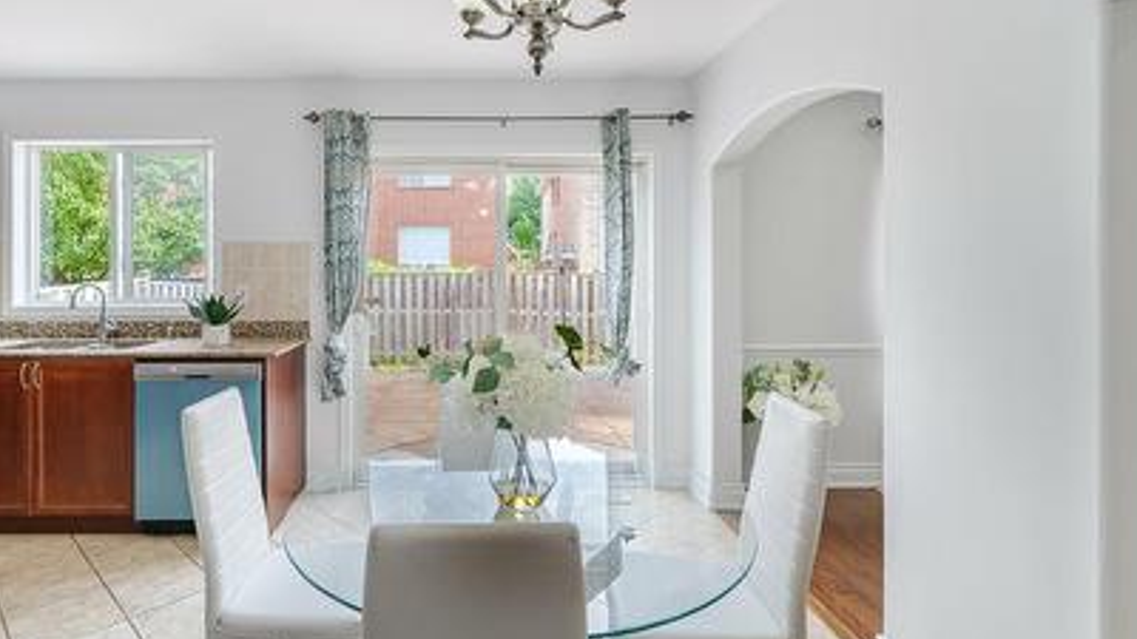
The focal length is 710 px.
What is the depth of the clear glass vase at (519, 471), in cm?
197.9
